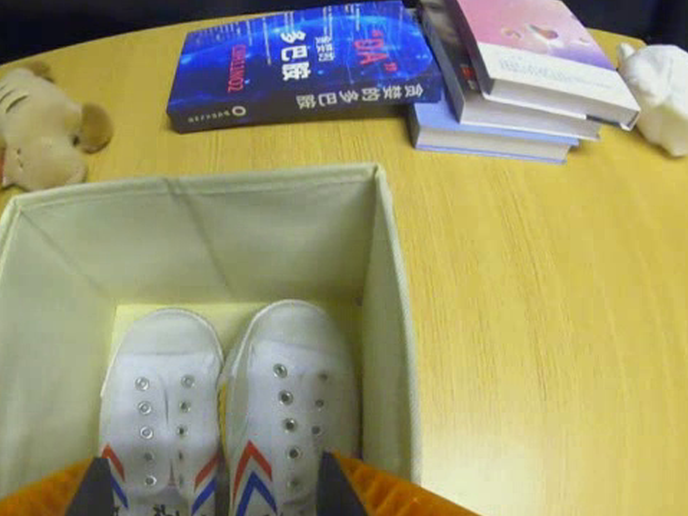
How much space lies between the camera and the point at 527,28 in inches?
17.00

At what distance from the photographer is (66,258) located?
10.20 inches

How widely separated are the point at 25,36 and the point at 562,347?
2.901ft

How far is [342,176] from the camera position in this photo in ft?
0.701

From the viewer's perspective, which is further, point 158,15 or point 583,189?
point 158,15

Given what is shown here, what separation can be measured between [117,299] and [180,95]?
9.93 inches

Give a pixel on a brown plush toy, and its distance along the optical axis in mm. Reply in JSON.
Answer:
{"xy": [30, 127], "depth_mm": 392}

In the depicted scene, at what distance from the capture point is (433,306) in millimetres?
365

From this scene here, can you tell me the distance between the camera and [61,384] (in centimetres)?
23.4

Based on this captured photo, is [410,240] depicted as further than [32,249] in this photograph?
Yes

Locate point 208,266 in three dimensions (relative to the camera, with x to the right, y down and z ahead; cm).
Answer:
(-8.5, 0.6, 29.0)

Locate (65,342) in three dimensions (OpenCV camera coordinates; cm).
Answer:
(-16.9, 6.0, 24.8)

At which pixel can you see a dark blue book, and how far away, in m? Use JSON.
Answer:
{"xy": [303, 62], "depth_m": 0.434}

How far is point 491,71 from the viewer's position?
377mm

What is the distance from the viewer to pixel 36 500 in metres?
0.090

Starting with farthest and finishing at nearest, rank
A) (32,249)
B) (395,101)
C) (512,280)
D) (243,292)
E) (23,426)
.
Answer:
(395,101)
(512,280)
(243,292)
(32,249)
(23,426)

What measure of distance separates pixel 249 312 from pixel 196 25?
52.8 centimetres

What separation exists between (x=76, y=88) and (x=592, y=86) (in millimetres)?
607

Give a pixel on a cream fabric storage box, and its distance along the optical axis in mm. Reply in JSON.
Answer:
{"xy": [38, 321], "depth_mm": 220}

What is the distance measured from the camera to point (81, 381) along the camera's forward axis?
261 mm
